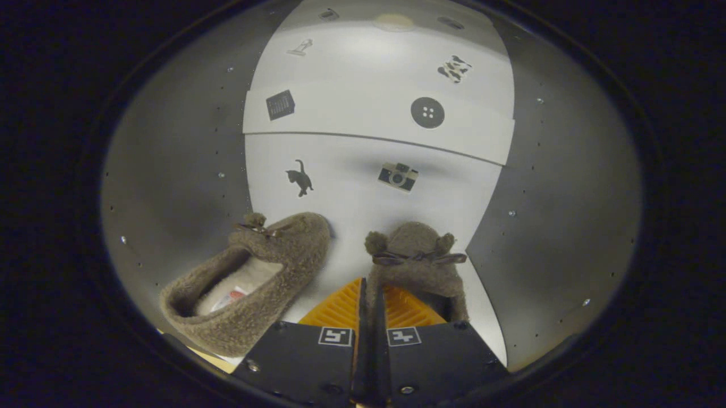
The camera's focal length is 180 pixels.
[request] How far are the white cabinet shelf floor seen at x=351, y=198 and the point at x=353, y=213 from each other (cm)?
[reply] 2.6
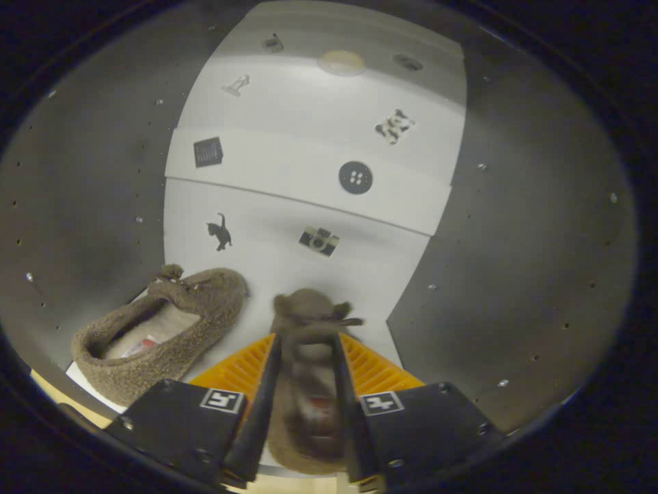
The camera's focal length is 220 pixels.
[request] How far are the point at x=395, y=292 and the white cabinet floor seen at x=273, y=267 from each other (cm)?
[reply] 17.2
